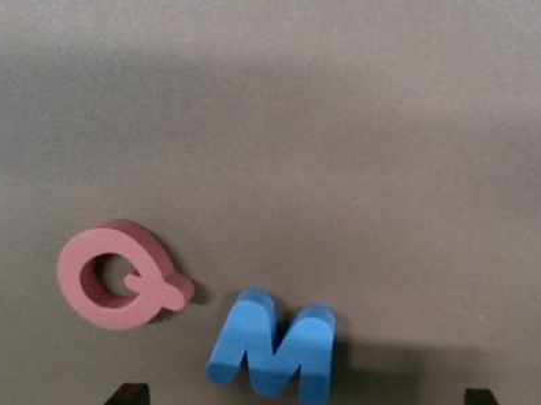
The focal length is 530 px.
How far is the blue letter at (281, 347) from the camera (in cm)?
15.5
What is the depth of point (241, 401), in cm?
17.4
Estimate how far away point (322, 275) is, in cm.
15.8
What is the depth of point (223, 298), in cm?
16.3
